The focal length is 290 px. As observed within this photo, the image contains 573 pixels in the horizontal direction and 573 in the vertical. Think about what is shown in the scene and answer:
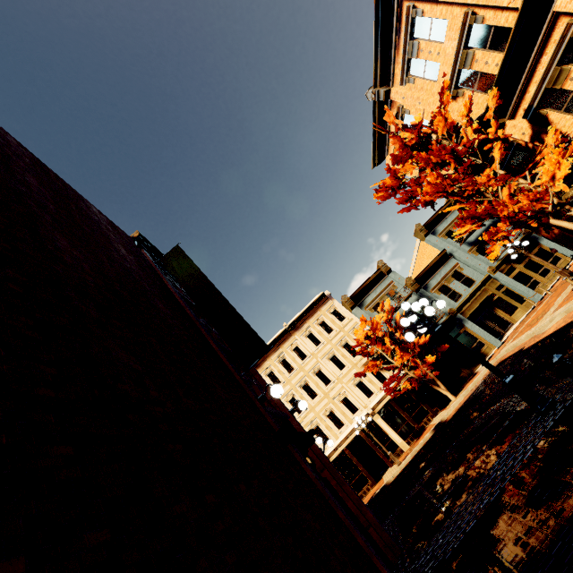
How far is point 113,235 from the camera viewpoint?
778cm

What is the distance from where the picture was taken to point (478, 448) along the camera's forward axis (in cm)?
805

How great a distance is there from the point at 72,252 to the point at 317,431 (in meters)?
22.8

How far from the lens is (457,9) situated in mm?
12938

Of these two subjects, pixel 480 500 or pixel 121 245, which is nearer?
pixel 480 500

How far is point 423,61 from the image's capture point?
15.7 metres

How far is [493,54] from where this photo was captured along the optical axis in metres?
13.1

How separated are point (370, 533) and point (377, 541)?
21 centimetres

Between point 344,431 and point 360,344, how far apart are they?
683 centimetres

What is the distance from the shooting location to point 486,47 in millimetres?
13203

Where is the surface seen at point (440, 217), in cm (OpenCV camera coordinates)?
(1516, -685, 2828)

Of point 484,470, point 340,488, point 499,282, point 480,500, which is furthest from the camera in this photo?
point 499,282

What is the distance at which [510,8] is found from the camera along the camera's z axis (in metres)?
11.7

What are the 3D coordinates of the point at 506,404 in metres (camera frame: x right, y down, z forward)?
(7.19, 3.85, 9.37)

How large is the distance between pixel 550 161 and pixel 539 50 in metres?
5.27

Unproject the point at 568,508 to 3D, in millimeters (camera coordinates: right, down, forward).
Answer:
(3519, 2780, 3580)

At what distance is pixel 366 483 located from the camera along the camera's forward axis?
2044 centimetres

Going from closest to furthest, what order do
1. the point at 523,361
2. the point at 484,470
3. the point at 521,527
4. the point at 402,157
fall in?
the point at 521,527, the point at 484,470, the point at 523,361, the point at 402,157

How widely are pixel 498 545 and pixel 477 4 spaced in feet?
61.0

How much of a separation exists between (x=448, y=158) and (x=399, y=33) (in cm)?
827

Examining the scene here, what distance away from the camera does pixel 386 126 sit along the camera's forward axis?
67.1ft

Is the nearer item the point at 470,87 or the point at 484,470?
the point at 484,470

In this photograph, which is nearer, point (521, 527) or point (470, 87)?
point (521, 527)
